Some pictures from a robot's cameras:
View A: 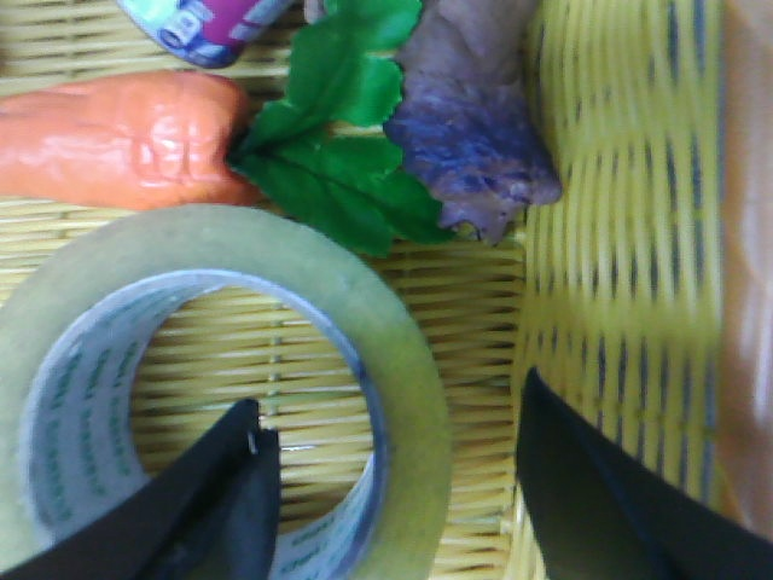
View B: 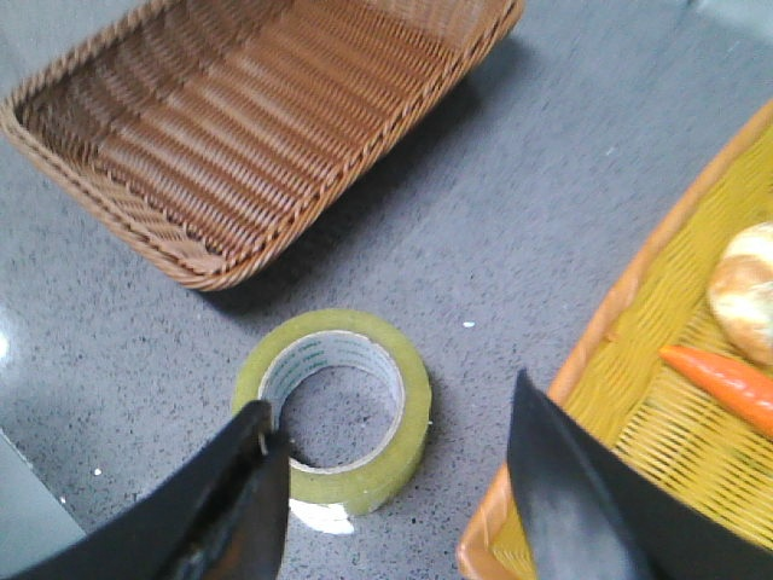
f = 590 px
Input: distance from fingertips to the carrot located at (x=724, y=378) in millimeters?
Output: 295mm
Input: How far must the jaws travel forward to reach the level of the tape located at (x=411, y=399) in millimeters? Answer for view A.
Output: 15mm
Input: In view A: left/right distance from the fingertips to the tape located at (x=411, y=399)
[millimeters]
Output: right by 3mm
